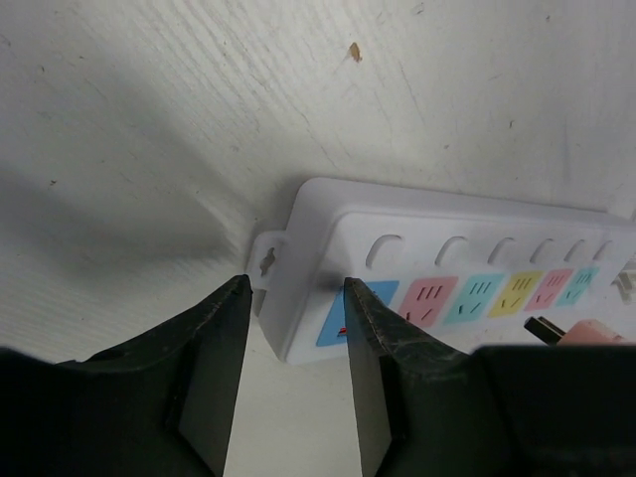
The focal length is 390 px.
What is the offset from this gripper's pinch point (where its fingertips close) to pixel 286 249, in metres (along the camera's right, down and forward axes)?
(-0.004, -0.014, 0.012)

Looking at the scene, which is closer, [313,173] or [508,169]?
[313,173]

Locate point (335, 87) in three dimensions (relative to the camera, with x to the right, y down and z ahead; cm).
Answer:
(0.9, -5.7, 14.3)

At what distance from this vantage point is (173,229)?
142mm

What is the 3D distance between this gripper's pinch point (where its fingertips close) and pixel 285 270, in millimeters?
14

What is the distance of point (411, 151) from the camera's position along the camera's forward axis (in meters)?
0.18

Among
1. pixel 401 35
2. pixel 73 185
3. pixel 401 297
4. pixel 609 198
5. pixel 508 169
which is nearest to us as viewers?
pixel 73 185

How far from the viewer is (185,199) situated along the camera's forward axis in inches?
5.43

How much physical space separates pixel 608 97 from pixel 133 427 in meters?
0.29

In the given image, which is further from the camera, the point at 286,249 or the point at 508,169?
the point at 508,169

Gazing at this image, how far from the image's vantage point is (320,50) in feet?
0.43

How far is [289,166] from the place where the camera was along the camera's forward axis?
151 millimetres

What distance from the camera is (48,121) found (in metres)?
0.11

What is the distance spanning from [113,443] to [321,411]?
23.0 cm

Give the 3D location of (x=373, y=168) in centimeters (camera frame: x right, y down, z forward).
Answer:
(2.8, -3.3, 17.2)

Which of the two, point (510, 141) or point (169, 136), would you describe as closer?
point (169, 136)

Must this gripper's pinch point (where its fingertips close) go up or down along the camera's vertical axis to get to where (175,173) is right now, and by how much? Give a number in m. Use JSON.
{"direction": "up", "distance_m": 0.040}

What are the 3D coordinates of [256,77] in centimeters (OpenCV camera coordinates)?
(-1.8, -5.4, 12.7)

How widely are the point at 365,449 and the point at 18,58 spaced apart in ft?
0.44

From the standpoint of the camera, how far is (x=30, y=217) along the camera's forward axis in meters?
0.12

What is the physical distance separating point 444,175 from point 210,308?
141 mm

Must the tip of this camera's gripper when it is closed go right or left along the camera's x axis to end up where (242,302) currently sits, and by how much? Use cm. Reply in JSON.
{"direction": "left", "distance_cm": 1.9}

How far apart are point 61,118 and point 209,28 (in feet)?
0.16

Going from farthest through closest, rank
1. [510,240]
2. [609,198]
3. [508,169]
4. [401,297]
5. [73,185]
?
[609,198] → [508,169] → [510,240] → [401,297] → [73,185]

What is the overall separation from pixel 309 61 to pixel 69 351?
0.457 feet

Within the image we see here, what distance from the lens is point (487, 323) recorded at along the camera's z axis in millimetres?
242

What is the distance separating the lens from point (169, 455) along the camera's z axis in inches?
2.94
